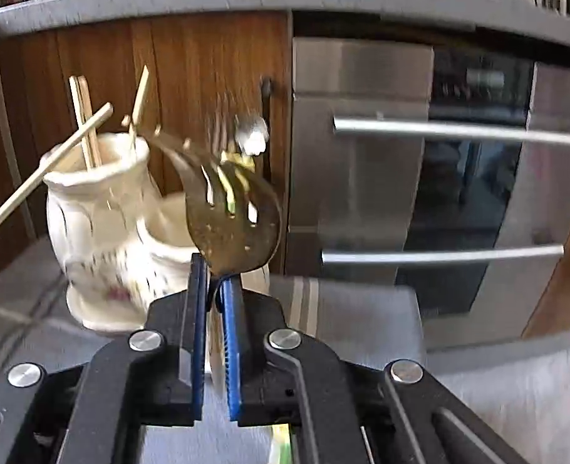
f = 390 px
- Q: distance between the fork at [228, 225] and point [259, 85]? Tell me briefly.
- Approximately 15.9 inches.
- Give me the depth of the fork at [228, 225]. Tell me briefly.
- Somewhere near 5.2 inches.
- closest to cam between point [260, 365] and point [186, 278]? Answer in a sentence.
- It looks like point [260, 365] is nearer.
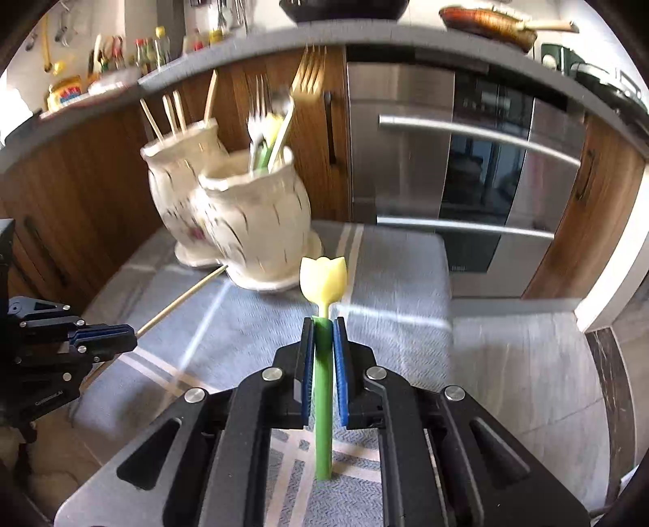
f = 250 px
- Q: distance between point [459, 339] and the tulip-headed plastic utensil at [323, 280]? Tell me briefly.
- Approximately 29.5 inches.
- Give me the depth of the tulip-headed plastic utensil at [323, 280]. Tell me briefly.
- Somewhere near 5.4 inches.
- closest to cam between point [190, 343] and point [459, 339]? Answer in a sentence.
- It looks like point [190, 343] is nearer.
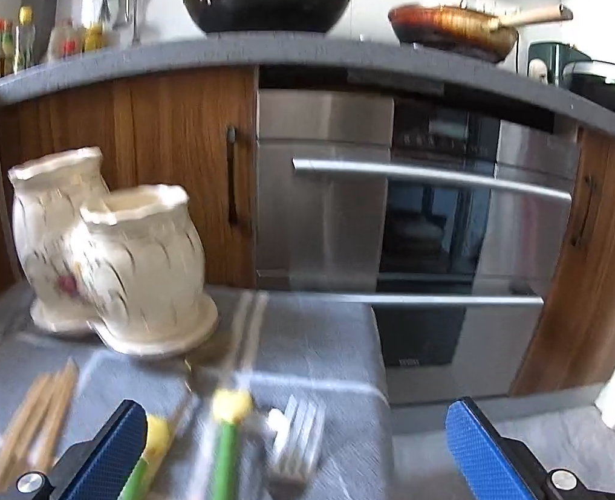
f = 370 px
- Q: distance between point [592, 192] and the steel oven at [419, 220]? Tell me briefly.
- Approximately 15.6 inches.
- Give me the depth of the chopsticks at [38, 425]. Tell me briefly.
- Somewhere near 7.0 inches.
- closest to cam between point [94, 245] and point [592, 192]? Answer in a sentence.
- It looks like point [94, 245] is nearer.
